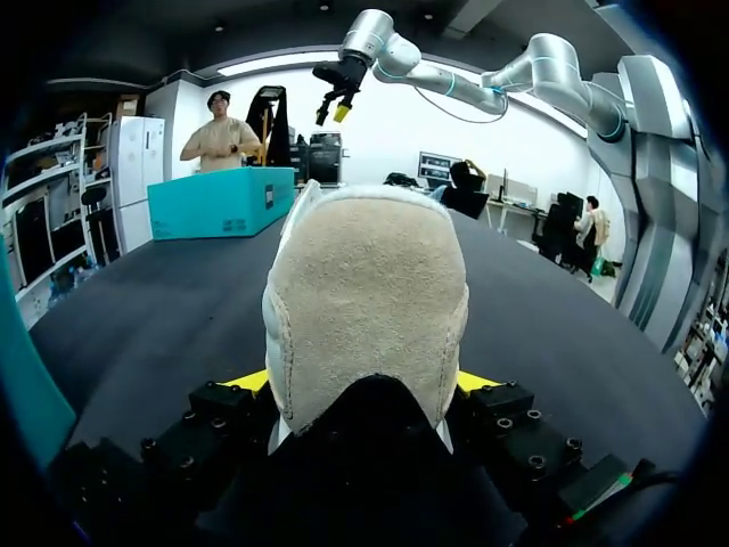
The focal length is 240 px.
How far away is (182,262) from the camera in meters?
0.309

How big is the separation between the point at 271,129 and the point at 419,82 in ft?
6.850

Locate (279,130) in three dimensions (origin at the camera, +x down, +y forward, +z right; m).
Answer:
(-1.524, 2.023, -0.850)

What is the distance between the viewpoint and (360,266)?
66 millimetres

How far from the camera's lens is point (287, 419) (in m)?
0.068

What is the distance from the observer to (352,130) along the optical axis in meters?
2.664

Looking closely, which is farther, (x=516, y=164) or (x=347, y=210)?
(x=516, y=164)

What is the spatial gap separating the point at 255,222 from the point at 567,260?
3.934m

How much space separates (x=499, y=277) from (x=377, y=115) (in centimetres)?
309.4

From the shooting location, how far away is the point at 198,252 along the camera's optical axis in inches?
13.87

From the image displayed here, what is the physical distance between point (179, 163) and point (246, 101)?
1287 mm

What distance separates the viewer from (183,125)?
6.986 feet

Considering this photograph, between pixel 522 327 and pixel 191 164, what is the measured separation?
394.5 cm

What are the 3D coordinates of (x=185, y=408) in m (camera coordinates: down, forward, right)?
(0.080, 0.103, -0.110)

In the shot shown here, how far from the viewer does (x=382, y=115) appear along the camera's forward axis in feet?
8.494

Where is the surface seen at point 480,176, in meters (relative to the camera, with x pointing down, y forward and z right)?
(-0.903, 1.791, 1.027)

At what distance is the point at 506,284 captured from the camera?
0.302 meters

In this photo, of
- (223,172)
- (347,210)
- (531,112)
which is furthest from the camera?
(531,112)

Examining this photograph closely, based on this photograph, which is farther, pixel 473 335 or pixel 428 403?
pixel 473 335

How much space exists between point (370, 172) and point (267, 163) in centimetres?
132.4

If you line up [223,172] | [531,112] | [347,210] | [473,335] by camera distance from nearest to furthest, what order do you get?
1. [347,210]
2. [473,335]
3. [223,172]
4. [531,112]

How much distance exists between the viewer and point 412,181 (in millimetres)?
2732

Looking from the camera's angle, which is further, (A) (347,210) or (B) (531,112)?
(B) (531,112)
